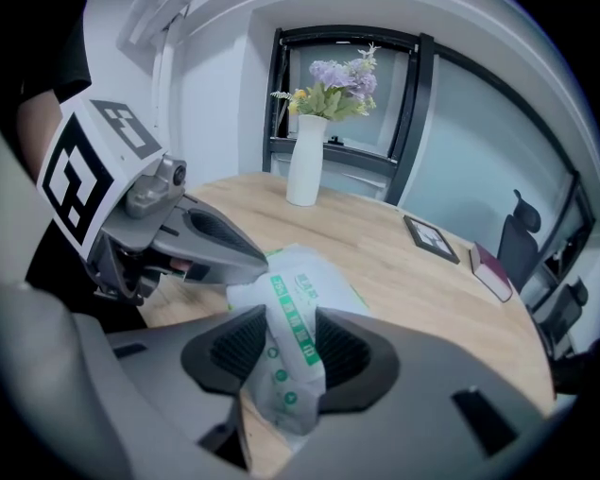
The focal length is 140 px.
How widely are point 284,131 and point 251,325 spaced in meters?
1.21

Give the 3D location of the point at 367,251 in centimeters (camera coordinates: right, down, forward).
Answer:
(13.4, 2.4, 27.0)

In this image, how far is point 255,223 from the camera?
0.978 ft

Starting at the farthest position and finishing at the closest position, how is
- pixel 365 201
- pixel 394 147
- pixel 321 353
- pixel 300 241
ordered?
pixel 394 147, pixel 365 201, pixel 300 241, pixel 321 353

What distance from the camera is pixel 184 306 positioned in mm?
130

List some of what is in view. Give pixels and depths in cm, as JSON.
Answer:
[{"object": "green strip", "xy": [287, 305], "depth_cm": 12.2}]

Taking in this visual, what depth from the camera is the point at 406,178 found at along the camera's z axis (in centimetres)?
66.1

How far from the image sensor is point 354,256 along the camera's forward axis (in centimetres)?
25.4

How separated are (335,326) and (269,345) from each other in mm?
65

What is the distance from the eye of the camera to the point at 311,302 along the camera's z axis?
0.12m

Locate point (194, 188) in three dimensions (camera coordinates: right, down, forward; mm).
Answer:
(-392, -193, 437)

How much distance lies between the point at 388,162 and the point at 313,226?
0.73 metres

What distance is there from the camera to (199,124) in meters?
0.69

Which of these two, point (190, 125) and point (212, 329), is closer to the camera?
point (212, 329)

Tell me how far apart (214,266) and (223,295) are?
0.268ft

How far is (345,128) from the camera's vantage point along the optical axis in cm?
81.9

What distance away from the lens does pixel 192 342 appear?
1.94 inches

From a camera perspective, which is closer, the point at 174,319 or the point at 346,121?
the point at 174,319
